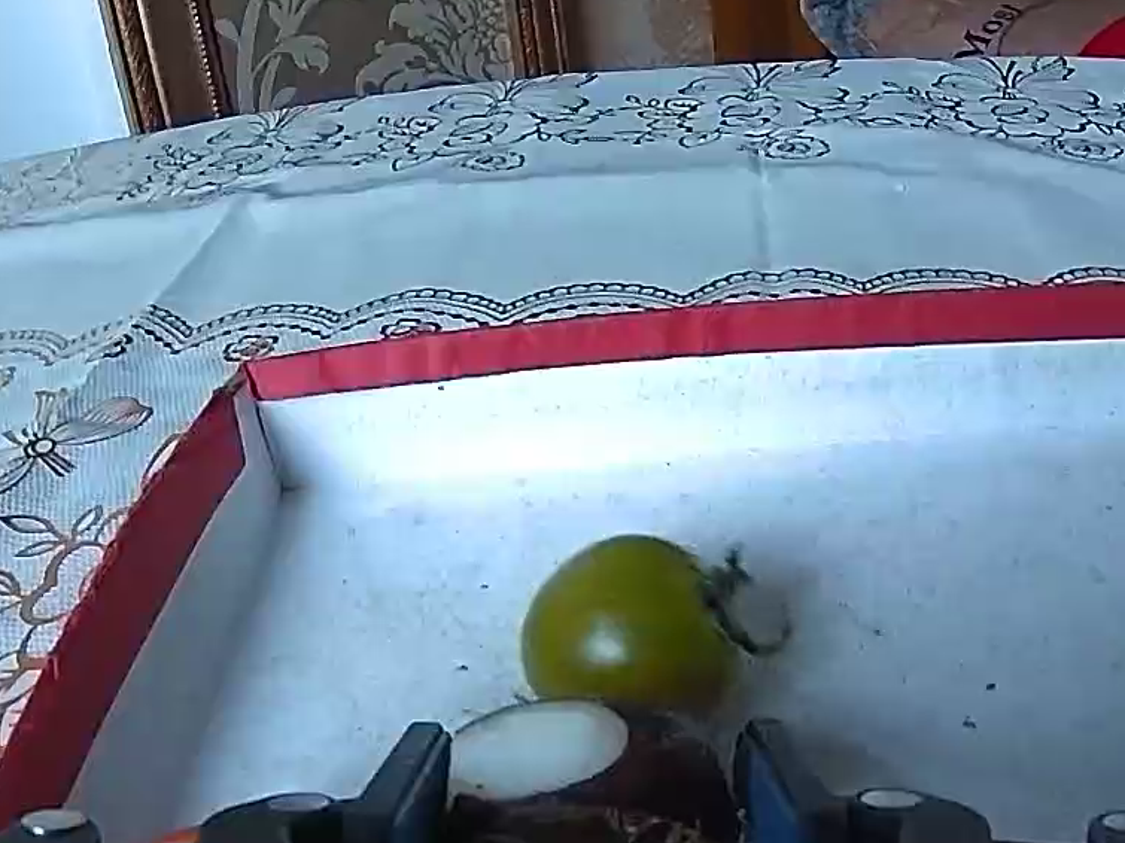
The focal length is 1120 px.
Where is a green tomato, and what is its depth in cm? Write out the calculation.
Position in the image: (625, 624)
Endpoints: (528, 609), (724, 630)
Size in pixels = √((724 - 528)² + (630 - 609)²) = 197 px
Physical size ≈ 3.1 cm
Depth = focal length × physical size / size in pixels = 1120 × 3.1 / 197 = 17.6 cm
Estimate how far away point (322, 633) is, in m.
0.220
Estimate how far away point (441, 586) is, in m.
0.229
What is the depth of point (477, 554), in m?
0.235
